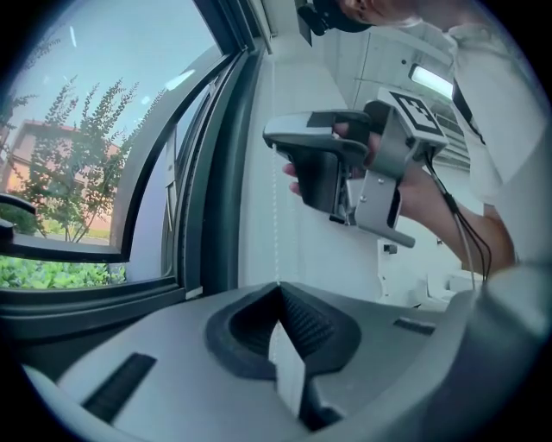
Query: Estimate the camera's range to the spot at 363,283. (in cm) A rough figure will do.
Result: 17 centimeters
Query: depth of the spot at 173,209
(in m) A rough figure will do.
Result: 0.19 meters
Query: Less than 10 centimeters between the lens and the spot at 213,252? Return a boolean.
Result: False
